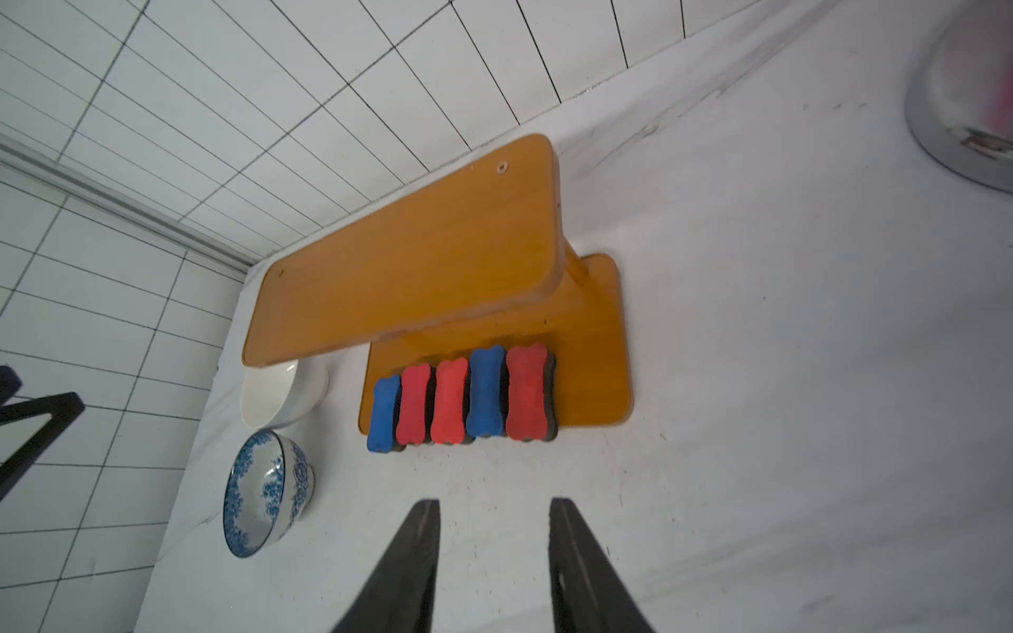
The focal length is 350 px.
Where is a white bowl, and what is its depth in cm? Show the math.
Position in the image: (290, 401)
Edge pixels: (241, 400), (327, 387)
Size in the image = √((327 - 241)² + (400 - 387)²) = 87 px
Actual size ≈ 10.8 cm
Depth = focal length · actual size / size in the image = 350 · 10.8 / 87 = 43.4 cm
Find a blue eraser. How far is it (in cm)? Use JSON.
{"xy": [487, 416], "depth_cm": 29.0}
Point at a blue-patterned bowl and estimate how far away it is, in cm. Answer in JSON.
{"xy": [269, 491], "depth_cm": 41.6}
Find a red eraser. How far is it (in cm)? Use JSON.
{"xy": [451, 372], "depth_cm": 32.6}
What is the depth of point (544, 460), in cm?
28.6
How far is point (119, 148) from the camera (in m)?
0.538
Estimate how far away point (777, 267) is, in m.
0.245
